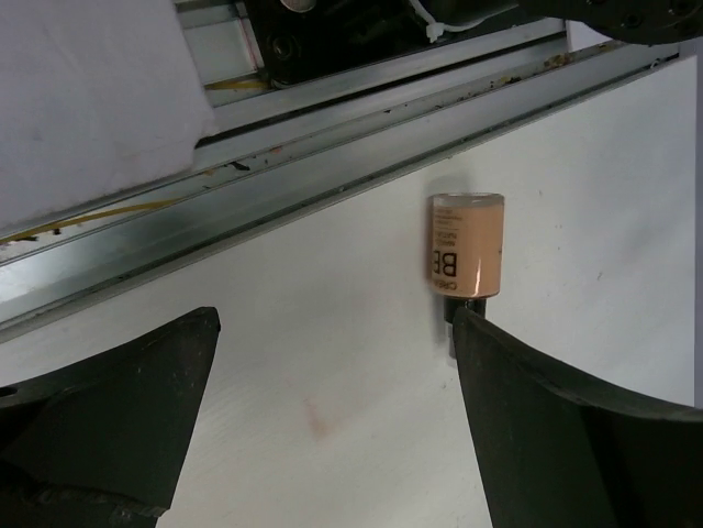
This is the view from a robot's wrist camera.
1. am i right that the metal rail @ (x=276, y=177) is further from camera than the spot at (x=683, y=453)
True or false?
True
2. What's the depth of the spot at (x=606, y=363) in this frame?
0.36 metres
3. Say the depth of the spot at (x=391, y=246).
0.23 metres
